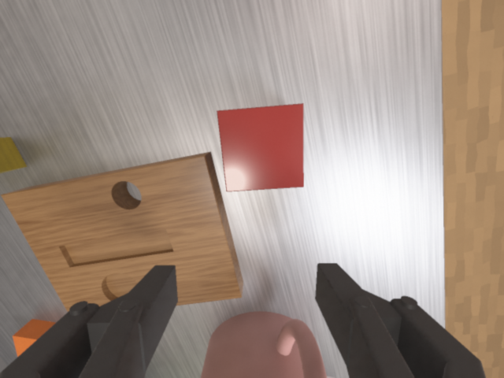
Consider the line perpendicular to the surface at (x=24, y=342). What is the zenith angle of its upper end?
Approx. 1°
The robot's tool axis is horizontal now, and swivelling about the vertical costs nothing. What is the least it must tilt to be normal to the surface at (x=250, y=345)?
Approx. 0°
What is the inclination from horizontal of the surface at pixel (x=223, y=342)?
Approx. 90°
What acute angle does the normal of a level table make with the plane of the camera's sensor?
Approx. 72°
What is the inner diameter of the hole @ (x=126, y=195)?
Approx. 1.7 cm
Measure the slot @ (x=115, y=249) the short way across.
Approx. 1.5 cm
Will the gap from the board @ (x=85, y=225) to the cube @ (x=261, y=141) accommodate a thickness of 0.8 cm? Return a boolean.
True
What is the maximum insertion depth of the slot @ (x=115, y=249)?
Approx. 0.3 cm
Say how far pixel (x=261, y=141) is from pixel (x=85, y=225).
Approx. 11.7 cm
